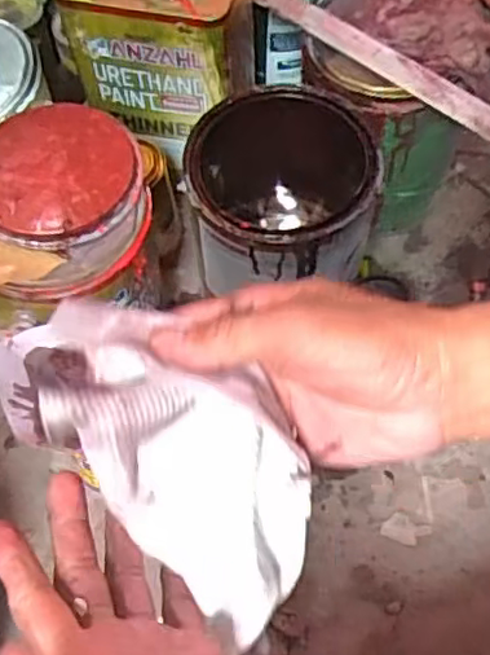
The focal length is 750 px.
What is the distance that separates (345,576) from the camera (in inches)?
26.31

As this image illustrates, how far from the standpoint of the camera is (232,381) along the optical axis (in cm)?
33.4

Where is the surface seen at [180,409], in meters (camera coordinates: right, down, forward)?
(-0.029, 0.037, 0.339)

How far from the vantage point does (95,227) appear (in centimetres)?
57.9

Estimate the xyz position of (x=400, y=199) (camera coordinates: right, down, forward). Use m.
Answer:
(0.157, -0.129, 0.781)

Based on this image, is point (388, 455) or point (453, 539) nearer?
point (388, 455)

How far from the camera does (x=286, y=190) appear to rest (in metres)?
0.80

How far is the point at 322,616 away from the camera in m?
0.65

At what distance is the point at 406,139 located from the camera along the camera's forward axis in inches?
27.78

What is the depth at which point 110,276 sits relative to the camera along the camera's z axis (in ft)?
1.92

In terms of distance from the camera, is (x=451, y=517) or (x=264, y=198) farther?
(x=264, y=198)

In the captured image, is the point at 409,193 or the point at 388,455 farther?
the point at 409,193

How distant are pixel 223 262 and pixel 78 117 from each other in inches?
6.78

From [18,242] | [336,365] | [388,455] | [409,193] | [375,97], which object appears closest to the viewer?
[336,365]

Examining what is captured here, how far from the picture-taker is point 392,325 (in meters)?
0.33

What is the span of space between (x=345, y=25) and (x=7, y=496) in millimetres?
532

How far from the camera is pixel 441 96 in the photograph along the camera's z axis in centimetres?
65.5

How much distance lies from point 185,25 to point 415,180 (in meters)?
0.27

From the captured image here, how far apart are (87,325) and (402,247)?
55.7 cm

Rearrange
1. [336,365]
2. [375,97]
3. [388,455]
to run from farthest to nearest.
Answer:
[375,97] → [388,455] → [336,365]

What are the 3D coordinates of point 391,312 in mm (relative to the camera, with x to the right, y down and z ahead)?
(63, -6, 331)

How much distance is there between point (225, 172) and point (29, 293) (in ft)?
0.99

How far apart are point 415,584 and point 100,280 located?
15.01 inches
